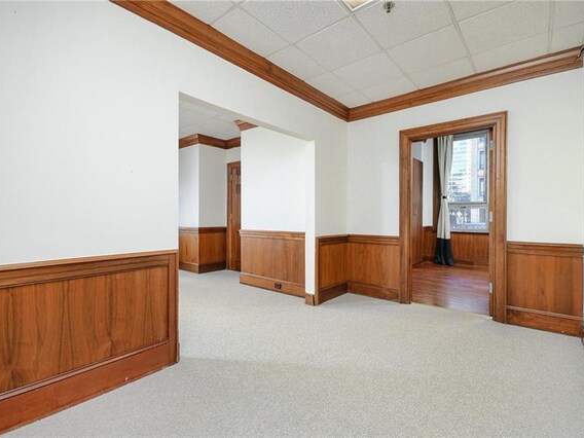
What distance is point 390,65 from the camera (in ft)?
9.85

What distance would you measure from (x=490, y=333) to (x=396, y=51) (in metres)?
2.79

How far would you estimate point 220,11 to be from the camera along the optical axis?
2282mm

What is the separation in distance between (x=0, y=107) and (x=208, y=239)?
4707mm

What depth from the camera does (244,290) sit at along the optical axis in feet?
14.8

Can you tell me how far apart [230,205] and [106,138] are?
452 centimetres

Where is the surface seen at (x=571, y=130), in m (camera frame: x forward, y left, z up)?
(2.68, -2.63, 0.83)

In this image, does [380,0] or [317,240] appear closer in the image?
[380,0]

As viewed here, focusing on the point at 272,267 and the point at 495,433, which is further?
the point at 272,267

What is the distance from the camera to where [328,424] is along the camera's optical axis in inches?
61.2

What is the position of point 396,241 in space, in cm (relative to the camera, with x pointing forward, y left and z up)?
(384, -137, -29)

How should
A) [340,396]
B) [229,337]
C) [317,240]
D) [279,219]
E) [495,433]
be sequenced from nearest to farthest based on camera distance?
[495,433], [340,396], [229,337], [317,240], [279,219]

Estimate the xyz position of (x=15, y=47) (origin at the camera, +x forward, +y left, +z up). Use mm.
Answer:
(1621, 1431, 890)

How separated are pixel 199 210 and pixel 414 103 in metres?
4.35

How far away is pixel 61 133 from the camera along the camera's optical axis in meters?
1.77

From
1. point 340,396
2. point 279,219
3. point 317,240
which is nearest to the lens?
point 340,396

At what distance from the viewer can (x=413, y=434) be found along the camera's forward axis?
1.46 metres

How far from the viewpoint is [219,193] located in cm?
644

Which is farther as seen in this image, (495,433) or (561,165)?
(561,165)

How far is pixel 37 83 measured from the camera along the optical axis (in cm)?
169

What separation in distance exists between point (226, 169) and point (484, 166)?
5738mm

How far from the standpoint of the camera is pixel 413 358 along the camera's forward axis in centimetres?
225

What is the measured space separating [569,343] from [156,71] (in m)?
3.97
